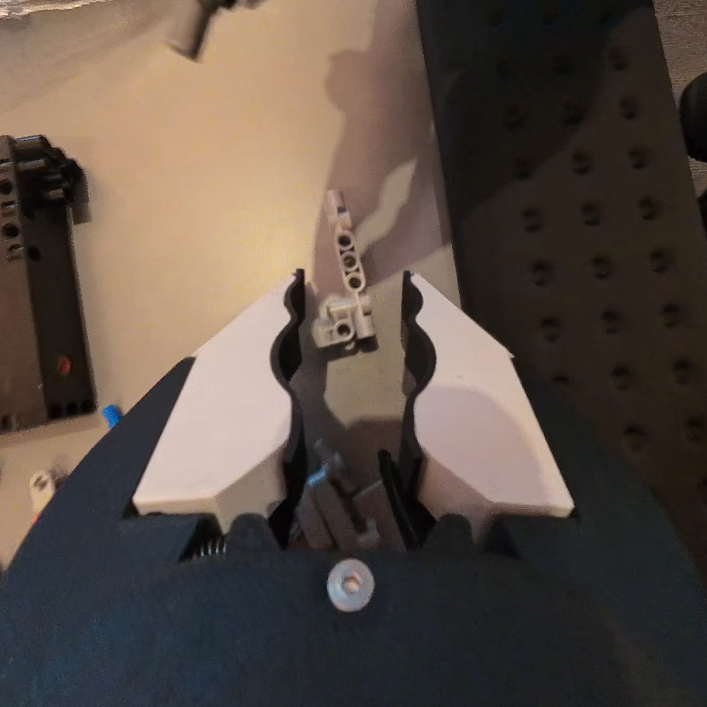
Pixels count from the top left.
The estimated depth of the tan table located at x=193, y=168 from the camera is 6 inches.
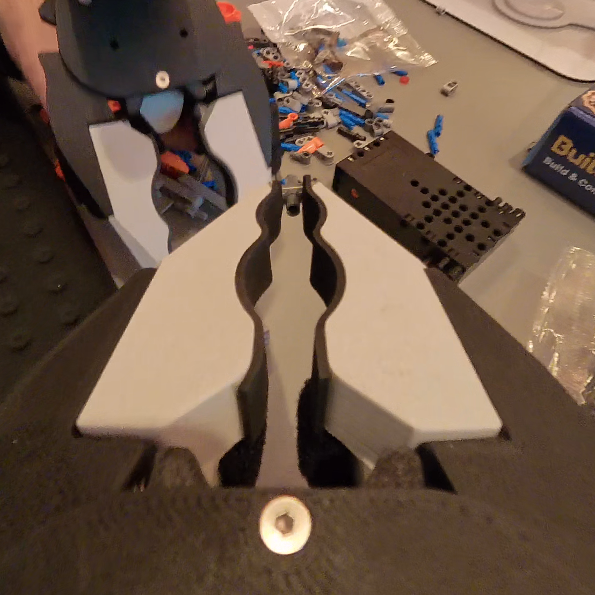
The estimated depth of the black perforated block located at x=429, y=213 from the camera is 10 inches.
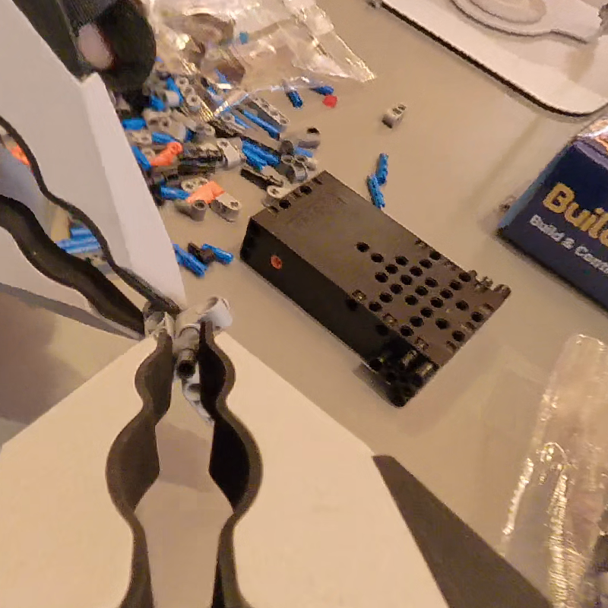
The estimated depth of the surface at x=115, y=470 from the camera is 3 inches.
